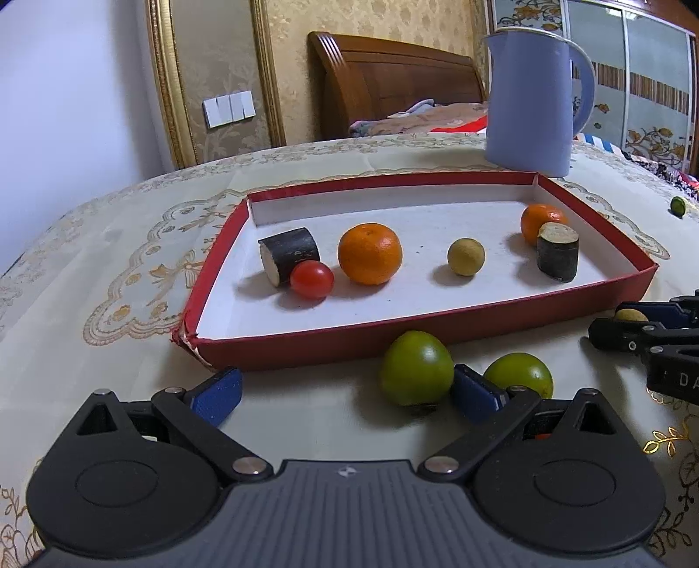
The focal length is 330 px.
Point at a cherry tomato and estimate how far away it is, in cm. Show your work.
Pixel: (311, 279)
Edge pixels: (290, 277), (334, 283)
Apparent size = √((334 − 290)² + (283 − 277)²) = 44 px
True size ≈ 2.8 cm
Depth = focal length × true size / apparent size = 330 × 2.8 / 44 = 21.0 cm
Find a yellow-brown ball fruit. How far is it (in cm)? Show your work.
Pixel: (465, 257)
Edge pixels: (463, 276), (469, 237)
Apparent size = √((469 − 463)² + (276 − 237)²) = 39 px
True size ≈ 2.7 cm
Depth = focal length × true size / apparent size = 330 × 2.7 / 39 = 22.8 cm
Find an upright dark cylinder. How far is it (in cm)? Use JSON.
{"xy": [557, 258], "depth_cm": 19.8}
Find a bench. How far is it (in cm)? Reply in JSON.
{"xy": [88, 279], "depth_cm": 27.8}
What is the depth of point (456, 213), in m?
0.300
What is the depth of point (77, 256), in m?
0.332
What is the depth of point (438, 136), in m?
0.600
